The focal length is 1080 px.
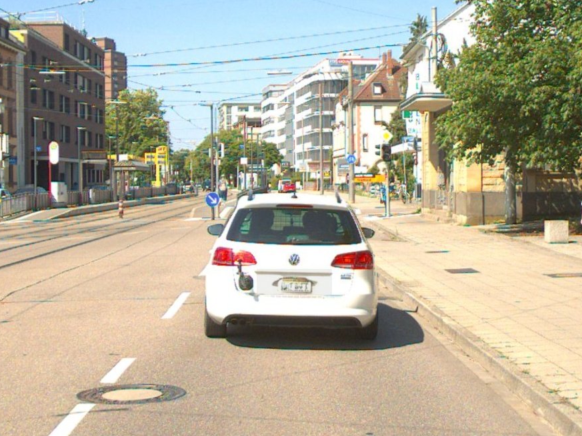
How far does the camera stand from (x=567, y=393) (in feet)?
24.7

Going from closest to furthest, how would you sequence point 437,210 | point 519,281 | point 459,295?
1. point 459,295
2. point 519,281
3. point 437,210

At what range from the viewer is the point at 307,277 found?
32.5 ft

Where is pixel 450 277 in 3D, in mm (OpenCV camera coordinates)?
(2532, 908, 17066)

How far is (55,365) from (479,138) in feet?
68.2

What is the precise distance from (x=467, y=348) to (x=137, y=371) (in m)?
3.35

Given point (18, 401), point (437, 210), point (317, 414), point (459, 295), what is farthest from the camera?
point (437, 210)

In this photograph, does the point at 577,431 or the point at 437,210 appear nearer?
the point at 577,431

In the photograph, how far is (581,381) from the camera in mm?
7935

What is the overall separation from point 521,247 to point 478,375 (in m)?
15.5

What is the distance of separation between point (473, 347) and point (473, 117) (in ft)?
62.3

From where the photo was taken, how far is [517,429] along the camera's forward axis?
694 cm

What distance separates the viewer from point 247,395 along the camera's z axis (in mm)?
7877

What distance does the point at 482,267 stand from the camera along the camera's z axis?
61.8 ft

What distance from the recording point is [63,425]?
271 inches

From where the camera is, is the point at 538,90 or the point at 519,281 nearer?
the point at 519,281

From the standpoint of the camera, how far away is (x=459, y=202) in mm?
37183

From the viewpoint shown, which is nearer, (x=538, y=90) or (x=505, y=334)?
(x=505, y=334)

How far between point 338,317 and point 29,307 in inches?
240

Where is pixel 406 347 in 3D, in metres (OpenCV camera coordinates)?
(1.13, 1.20, 10.54)

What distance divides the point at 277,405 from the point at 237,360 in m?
2.09

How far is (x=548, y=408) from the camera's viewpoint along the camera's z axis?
746 cm

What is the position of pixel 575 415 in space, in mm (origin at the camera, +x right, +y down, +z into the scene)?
(1819, 1200, 6887)
